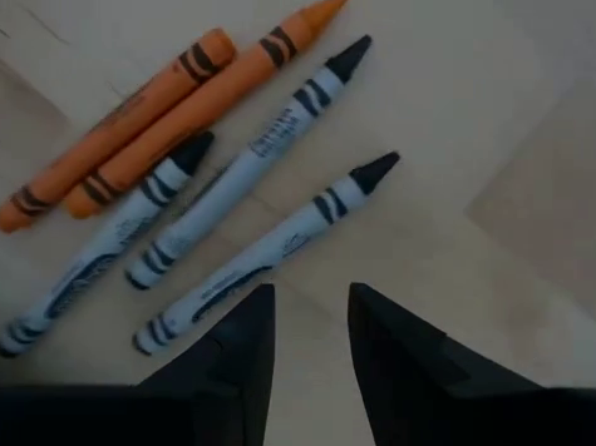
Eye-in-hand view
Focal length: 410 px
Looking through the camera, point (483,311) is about 12.2cm away.
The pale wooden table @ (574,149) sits 11.4cm from the camera.
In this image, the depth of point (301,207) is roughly 11.5cm.
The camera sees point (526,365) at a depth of 12.5cm.
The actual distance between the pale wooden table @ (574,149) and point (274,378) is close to 10.7cm.
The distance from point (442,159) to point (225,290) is 7.1cm.
